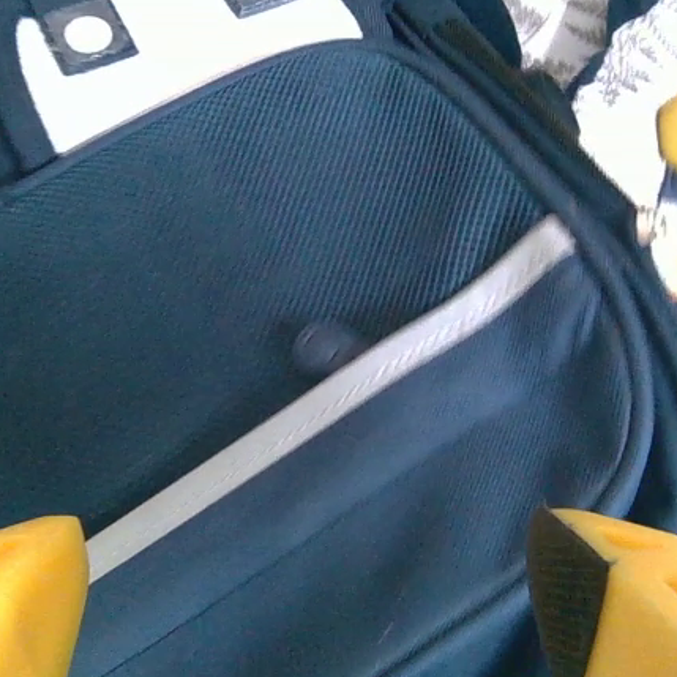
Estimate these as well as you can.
* **forward fingertip travel left to the small dark knob located at (324, 344) (centimetres):** 7
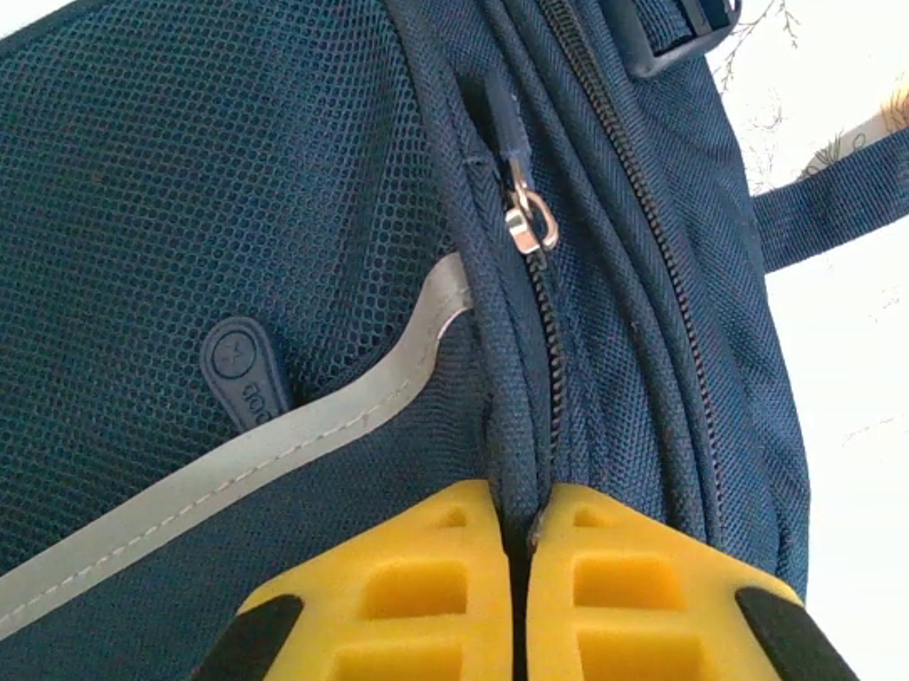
* **forward fingertip travel left to the navy strap located at (903, 165) (centimetres):** 13
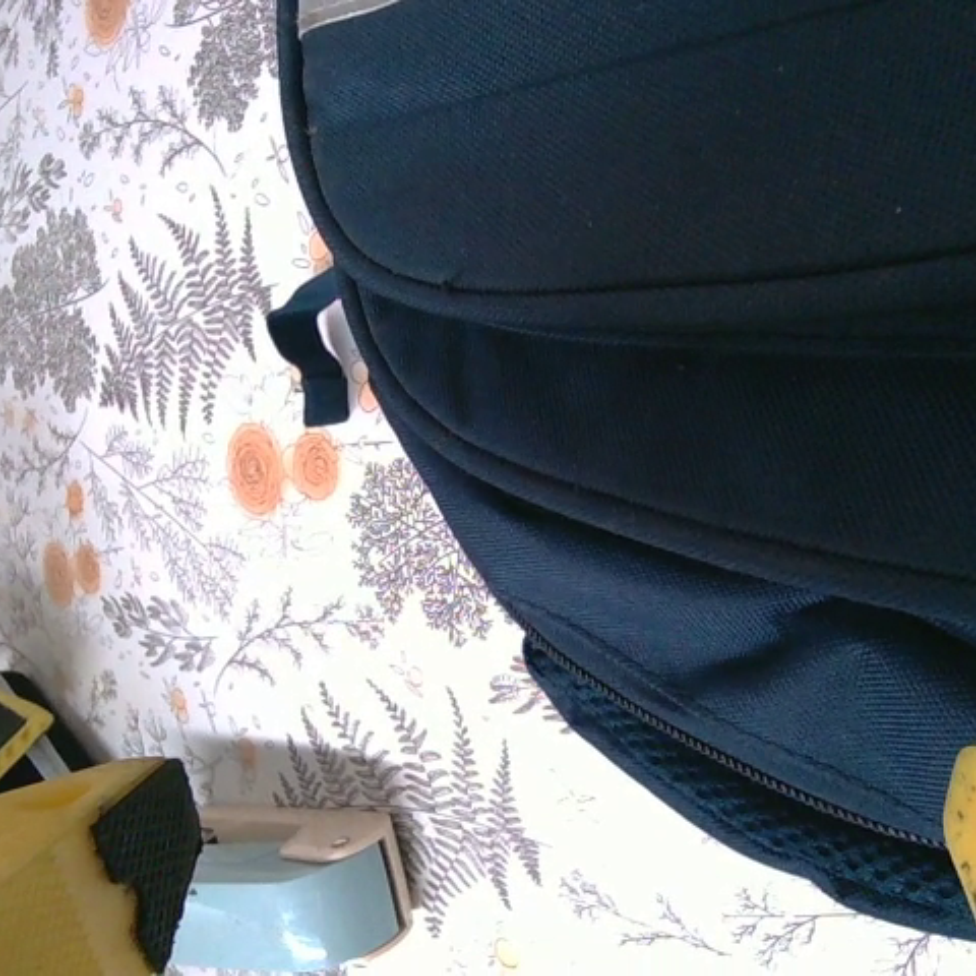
* **forward fingertip travel left to the case located at (289, 905) (centimetres):** 11
